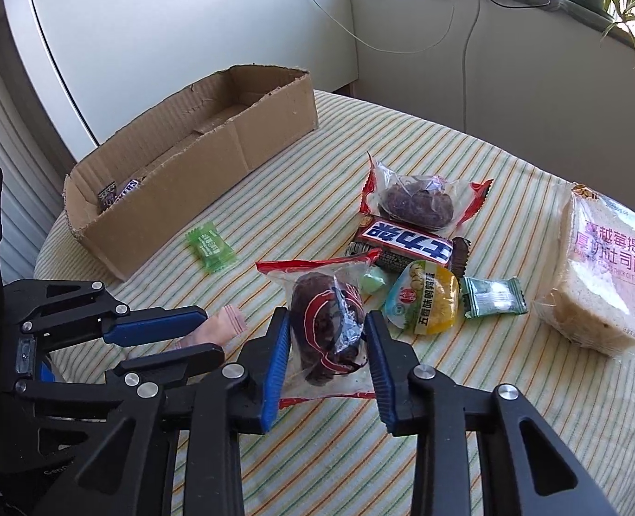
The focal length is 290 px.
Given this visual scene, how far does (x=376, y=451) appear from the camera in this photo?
117 millimetres

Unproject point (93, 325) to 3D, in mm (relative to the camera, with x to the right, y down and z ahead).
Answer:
(-122, 38, 117)

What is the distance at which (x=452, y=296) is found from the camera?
0.147 metres

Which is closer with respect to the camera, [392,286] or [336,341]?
[336,341]

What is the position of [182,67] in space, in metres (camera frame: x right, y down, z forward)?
(-0.218, -0.301, 0.343)

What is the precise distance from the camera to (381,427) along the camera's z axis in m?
0.125

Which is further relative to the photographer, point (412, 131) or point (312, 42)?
point (312, 42)

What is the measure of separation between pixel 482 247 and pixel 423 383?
13.9cm

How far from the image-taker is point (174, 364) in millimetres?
115

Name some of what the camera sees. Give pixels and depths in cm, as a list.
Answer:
- box [211,170]: 21.4 cm
- yellow egg packet [424,300]: 14.6 cm
- dark cake [324,333]: 10.3 cm
- pink packet [232,324]: 14.2 cm
- grey-green candy [493,303]: 14.4 cm
- green candy [210,247]: 20.2 cm

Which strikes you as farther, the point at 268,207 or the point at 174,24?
the point at 174,24

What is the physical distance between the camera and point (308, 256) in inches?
7.61

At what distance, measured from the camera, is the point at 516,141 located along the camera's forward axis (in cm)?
45.5

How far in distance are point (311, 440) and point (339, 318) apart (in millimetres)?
76

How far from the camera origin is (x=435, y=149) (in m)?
0.238

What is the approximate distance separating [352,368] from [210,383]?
0.057 metres

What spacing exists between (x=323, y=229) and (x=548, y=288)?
0.526 feet

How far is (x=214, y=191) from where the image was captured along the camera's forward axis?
0.231 m
